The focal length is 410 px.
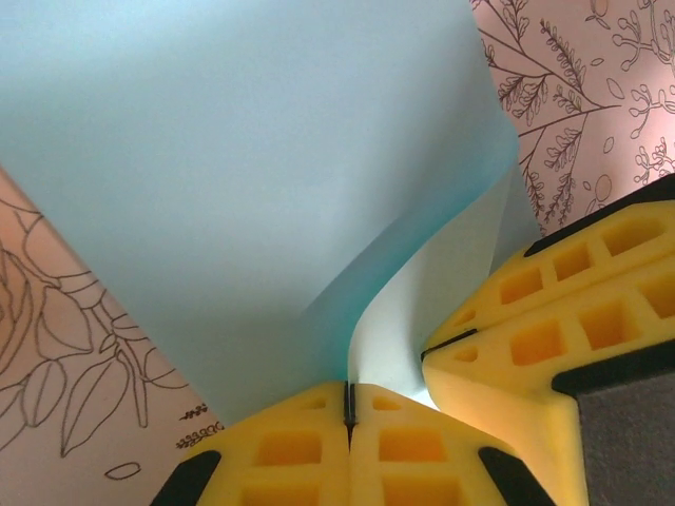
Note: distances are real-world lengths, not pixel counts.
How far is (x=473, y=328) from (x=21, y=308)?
86 millimetres

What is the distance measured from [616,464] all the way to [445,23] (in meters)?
0.09

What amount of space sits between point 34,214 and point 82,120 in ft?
0.05

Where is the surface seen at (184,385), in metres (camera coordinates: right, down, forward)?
(-0.030, 0.025, 0.077)

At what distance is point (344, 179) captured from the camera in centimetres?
8.7

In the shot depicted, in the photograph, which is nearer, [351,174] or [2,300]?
[2,300]

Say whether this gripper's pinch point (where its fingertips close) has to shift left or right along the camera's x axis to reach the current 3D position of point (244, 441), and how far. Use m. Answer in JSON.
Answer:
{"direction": "left", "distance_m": 0.018}

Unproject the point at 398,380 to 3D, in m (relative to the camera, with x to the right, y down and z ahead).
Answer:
(0.014, 0.031, 0.100)

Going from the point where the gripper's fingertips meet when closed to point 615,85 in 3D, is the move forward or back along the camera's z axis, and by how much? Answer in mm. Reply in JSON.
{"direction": "forward", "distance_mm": 36}

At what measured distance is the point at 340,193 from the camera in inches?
3.43

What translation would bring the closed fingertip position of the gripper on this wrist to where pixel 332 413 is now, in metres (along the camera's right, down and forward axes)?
(-0.003, -0.005, -0.018)

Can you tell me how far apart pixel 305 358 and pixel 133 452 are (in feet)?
0.12

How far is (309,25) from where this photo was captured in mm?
79

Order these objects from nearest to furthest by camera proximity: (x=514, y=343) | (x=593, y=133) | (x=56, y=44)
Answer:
(x=56, y=44) → (x=514, y=343) → (x=593, y=133)

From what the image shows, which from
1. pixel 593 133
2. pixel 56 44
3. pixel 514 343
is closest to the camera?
pixel 56 44

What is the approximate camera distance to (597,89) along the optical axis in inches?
4.93

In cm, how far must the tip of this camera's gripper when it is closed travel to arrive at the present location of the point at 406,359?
1.8

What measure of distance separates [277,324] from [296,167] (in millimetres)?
32

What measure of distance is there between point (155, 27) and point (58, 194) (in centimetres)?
3.1

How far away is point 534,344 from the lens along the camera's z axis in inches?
3.20

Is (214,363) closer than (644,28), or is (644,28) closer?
(214,363)

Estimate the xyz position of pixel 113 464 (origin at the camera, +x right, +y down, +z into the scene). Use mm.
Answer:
(-41, 38, 73)

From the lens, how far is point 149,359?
74mm

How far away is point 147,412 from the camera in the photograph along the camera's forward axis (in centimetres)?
7.5

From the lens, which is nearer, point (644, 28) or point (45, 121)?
point (45, 121)

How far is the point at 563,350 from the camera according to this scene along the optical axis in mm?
73

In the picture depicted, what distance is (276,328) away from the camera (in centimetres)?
8.5
